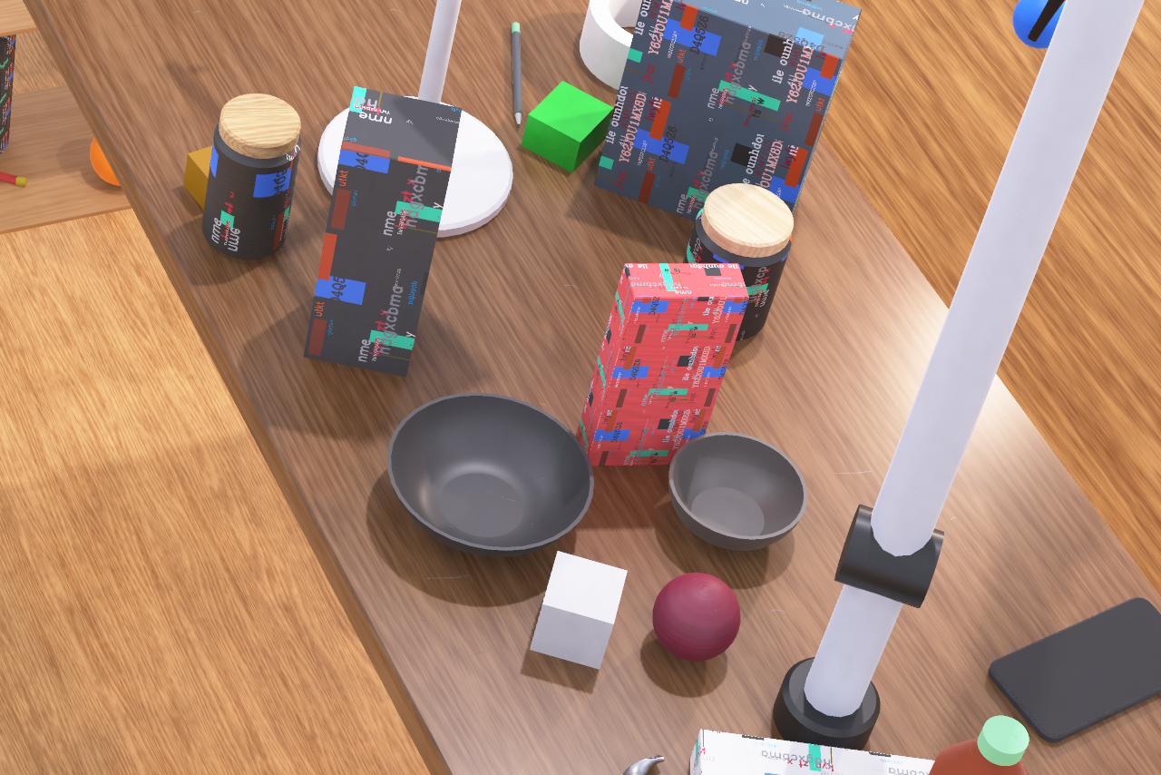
The camera sees the pen at [517, 73] at a depth of 8 feet.
The camera sees the block at [567, 126] at a depth of 8 feet.
The camera sees the box at [381, 230] at a depth of 7 feet.
The camera sees the bowl at [490, 474] at a depth of 7 feet.
The camera sees pixel [222, 336] at a depth of 7 feet.
